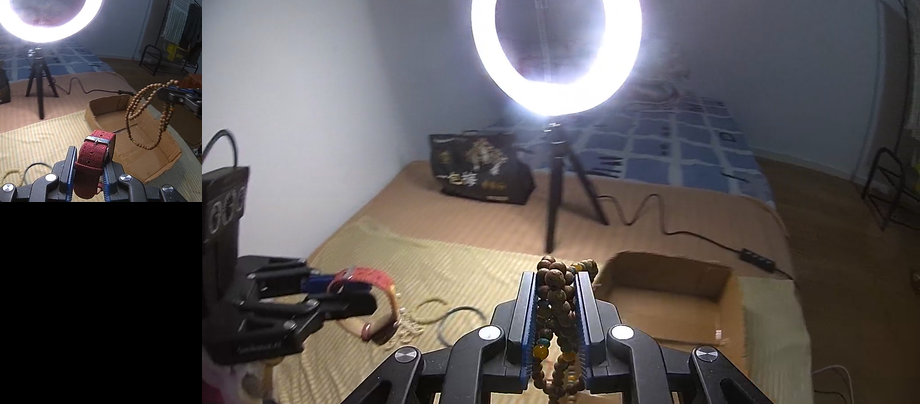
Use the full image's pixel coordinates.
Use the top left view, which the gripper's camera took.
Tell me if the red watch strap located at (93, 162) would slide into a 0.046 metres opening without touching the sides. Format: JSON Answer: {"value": true}
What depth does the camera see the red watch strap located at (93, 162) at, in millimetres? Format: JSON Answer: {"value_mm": 96}
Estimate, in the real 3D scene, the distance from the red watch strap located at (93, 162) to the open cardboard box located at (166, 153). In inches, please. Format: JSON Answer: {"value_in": 13.6}
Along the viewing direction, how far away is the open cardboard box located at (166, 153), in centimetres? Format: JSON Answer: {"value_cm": 34.6}
